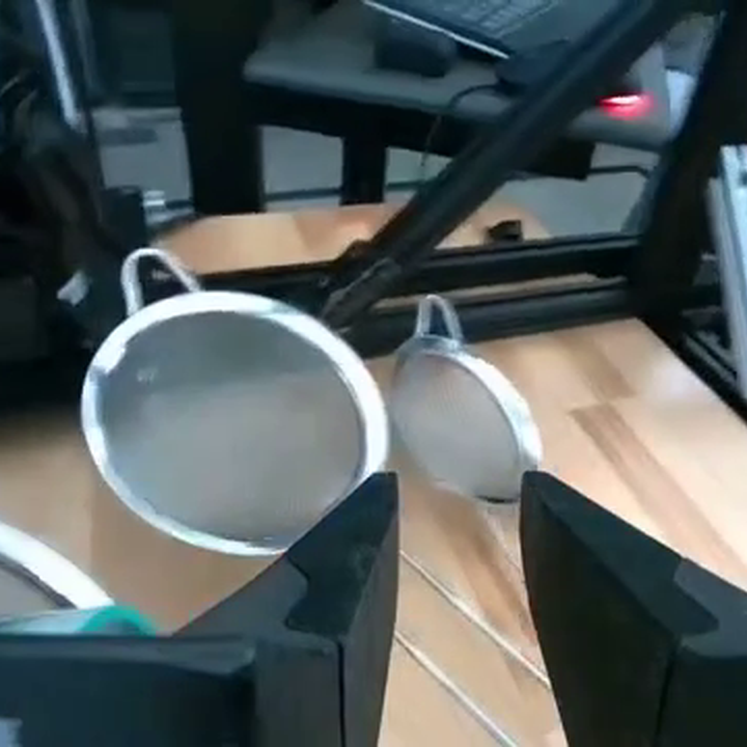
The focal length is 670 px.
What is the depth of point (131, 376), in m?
0.258
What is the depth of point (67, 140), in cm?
25.6
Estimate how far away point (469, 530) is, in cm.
28.4
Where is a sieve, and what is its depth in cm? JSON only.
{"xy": [463, 424], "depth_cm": 29.4}
